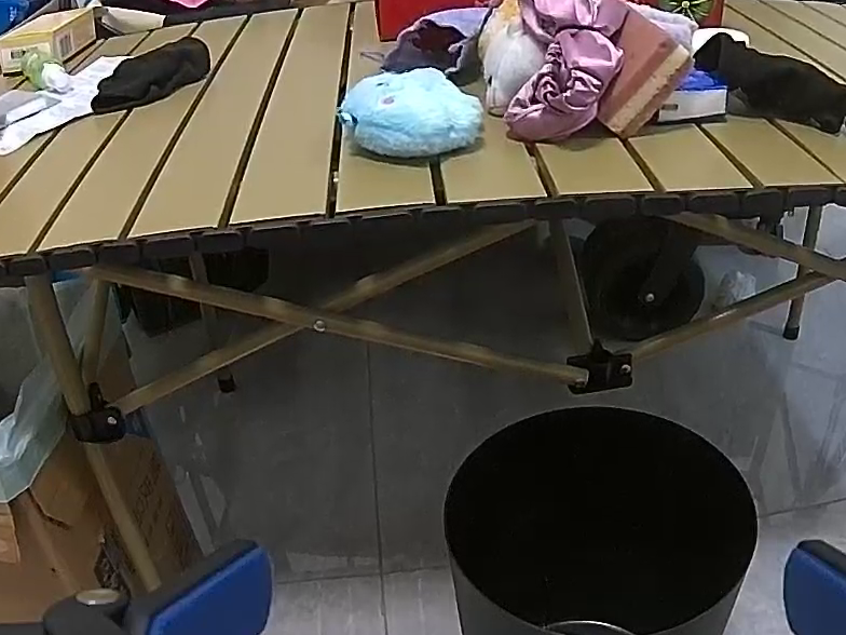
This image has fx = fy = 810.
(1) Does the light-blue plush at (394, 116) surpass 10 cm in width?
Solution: no
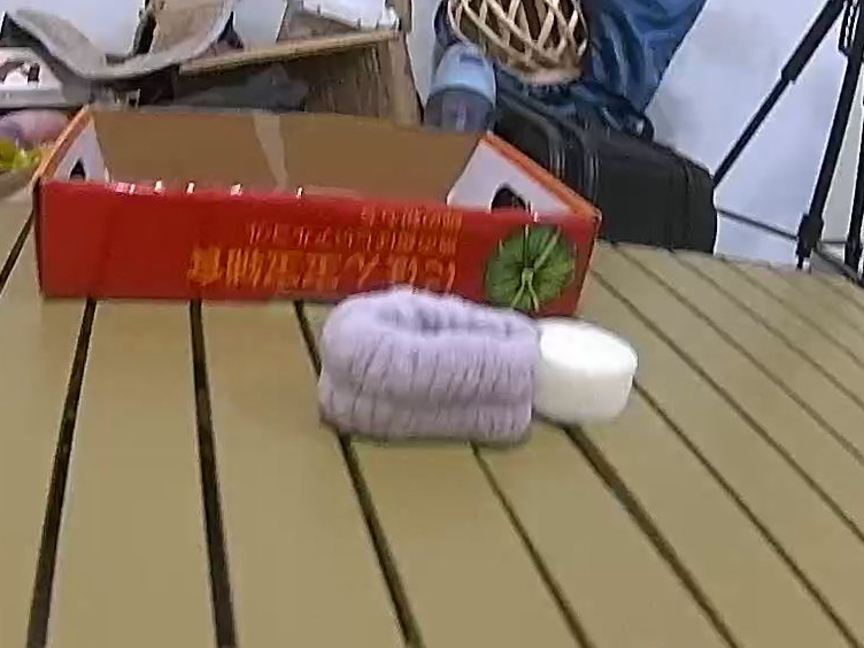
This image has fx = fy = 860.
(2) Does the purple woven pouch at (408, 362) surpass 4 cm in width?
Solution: yes
